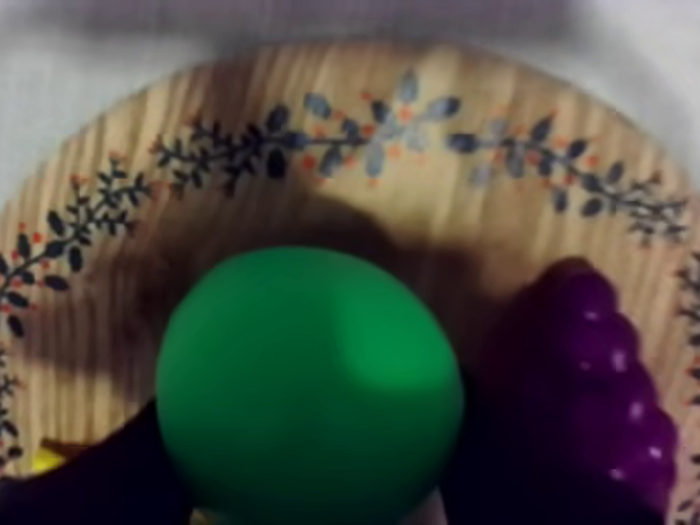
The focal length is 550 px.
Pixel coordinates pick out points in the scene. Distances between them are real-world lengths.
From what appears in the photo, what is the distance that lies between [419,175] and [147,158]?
0.229ft

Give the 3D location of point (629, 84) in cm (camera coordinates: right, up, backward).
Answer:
(8.3, 5.3, -14.0)

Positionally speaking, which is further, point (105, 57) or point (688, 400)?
point (688, 400)

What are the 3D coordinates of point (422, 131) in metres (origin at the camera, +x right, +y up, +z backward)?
(0.018, 0.032, -0.132)

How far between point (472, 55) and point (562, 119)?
0.03 meters

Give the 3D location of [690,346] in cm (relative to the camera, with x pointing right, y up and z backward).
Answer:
(11.1, -2.7, -15.0)

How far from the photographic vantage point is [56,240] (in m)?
0.14

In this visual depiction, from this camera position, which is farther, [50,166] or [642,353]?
[642,353]

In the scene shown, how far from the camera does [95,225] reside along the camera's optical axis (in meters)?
0.14

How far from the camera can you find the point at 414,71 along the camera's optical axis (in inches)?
4.98

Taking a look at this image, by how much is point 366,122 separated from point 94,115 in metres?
0.08

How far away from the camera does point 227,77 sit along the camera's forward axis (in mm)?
126

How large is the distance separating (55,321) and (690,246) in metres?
0.19

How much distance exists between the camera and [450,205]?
0.456 feet

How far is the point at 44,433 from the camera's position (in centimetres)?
15.5

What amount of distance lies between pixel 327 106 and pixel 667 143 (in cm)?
10.5

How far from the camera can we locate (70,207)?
0.438 feet

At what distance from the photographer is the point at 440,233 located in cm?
14.2

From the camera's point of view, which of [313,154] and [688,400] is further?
[688,400]

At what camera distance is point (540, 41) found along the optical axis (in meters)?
0.14

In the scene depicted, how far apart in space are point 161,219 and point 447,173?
0.07m
